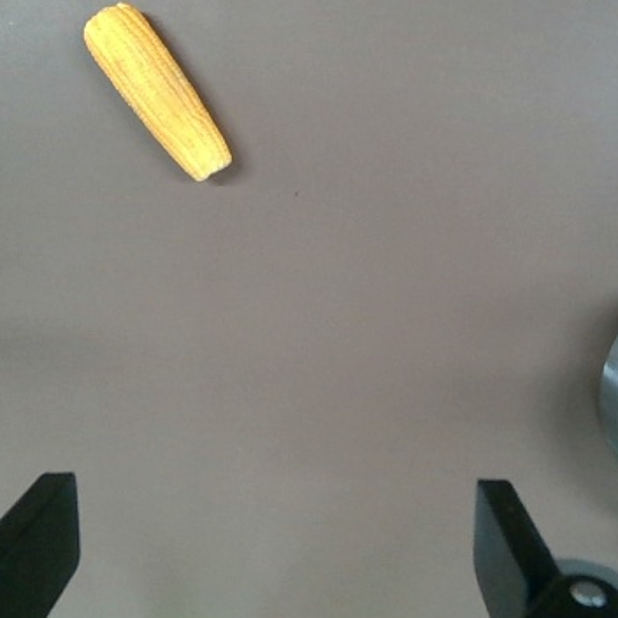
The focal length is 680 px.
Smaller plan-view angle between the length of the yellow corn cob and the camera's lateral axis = 52 deg
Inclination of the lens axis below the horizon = 73 deg
